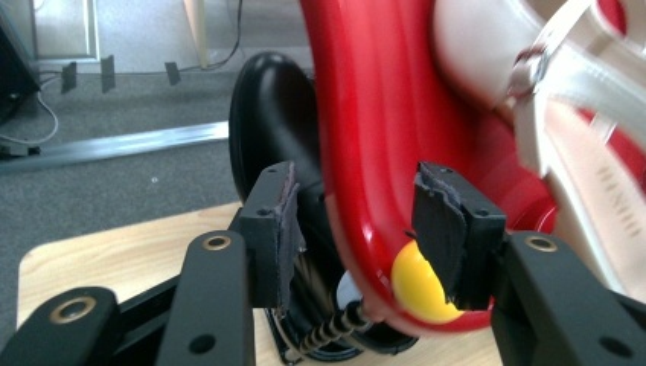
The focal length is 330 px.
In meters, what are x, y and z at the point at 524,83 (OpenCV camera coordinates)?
(0.074, -0.037, 0.120)

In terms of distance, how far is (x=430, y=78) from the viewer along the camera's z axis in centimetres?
19.1

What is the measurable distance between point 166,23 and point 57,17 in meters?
0.438

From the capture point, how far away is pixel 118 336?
60 mm

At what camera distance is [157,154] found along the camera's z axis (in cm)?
122.7

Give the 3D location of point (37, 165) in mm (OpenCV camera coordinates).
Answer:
(-952, -59, 1091)

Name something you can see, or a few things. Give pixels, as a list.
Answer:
- sandal (562,130)
- yellow knob (419,287)

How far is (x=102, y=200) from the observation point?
108.7 cm

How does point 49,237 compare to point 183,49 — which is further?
point 183,49

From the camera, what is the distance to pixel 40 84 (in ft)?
4.079

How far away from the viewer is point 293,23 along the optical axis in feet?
6.296

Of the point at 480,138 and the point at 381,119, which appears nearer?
the point at 381,119

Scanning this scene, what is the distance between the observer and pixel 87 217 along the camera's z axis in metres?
1.045

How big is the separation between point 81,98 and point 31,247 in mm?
616

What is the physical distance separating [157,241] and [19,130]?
3.691ft

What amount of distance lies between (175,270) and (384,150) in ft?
1.172

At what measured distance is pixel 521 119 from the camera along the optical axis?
12.7 centimetres

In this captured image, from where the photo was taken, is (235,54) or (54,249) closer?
(54,249)
